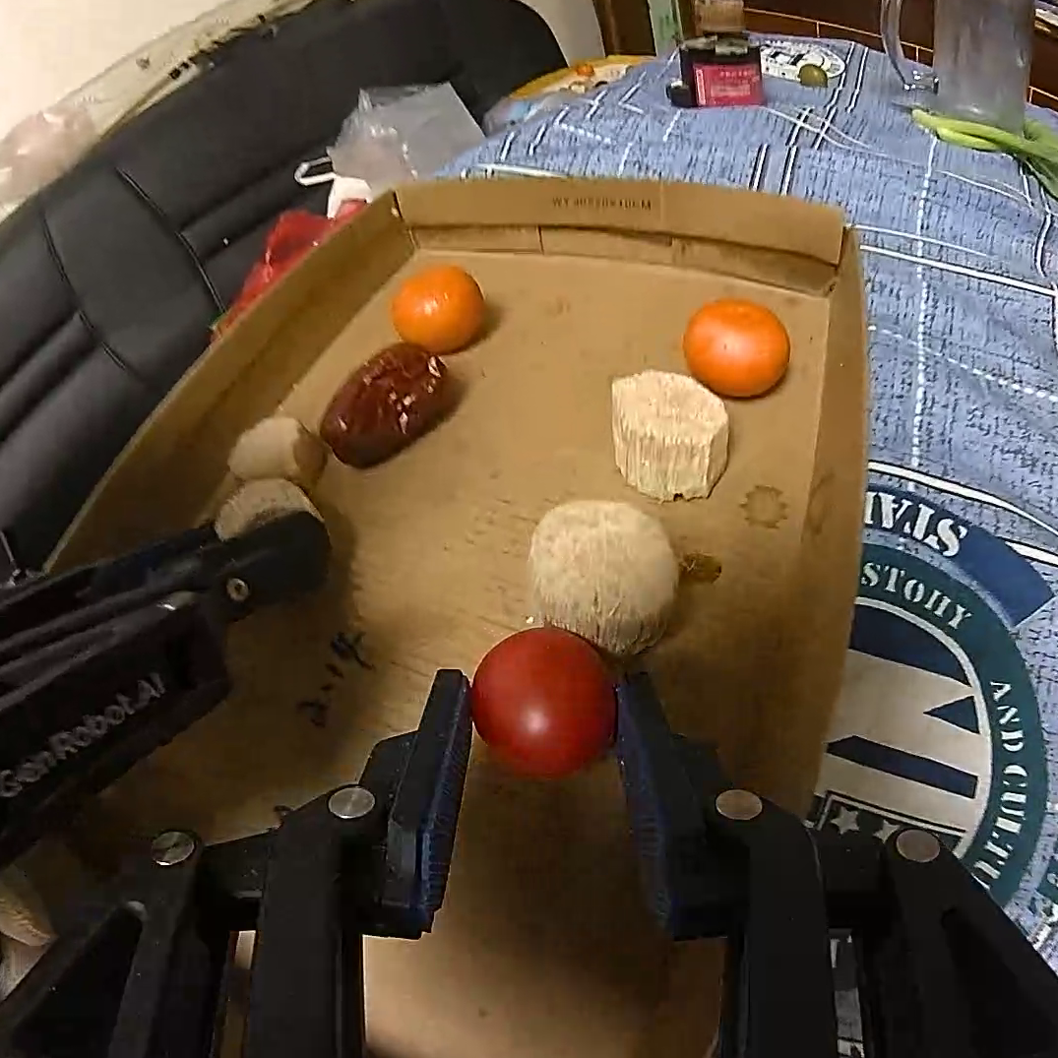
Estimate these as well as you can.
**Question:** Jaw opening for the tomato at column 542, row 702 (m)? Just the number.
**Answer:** 0.027

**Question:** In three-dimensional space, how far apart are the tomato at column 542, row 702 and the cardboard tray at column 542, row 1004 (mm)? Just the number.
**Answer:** 71

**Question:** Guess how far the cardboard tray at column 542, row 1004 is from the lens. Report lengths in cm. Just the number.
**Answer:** 10.1

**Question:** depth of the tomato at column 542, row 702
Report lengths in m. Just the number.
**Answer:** 0.107

